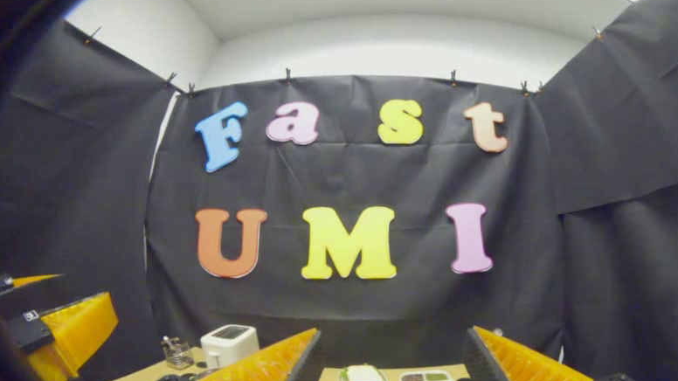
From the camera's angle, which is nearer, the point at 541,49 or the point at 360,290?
the point at 360,290

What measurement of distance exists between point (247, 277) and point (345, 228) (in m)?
0.447

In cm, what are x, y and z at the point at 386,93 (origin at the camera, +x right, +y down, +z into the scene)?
(21.8, -55.7, 133.3)

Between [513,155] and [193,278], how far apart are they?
4.867ft

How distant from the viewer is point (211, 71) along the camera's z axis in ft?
5.258

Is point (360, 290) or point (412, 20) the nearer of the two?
point (360, 290)

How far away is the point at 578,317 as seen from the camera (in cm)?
67.1

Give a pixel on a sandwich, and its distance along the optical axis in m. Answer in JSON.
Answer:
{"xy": [363, 377], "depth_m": 0.655}

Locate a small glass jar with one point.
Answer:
(177, 352)

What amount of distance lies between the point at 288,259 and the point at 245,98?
86.3 centimetres

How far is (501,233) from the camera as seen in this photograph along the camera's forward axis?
0.990 m

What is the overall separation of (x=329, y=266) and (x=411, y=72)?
4.478 ft

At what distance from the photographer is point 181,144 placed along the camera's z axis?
1111 mm

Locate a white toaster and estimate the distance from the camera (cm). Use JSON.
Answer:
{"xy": [229, 342], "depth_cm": 64.6}

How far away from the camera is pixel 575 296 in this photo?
2.389 ft

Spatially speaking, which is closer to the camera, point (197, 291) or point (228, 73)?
point (197, 291)

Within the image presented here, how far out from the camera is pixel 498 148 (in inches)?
44.80

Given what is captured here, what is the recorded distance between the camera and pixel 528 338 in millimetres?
787

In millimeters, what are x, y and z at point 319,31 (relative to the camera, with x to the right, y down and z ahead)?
(-214, -1372, 1833)

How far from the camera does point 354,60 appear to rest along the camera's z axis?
1.714 metres
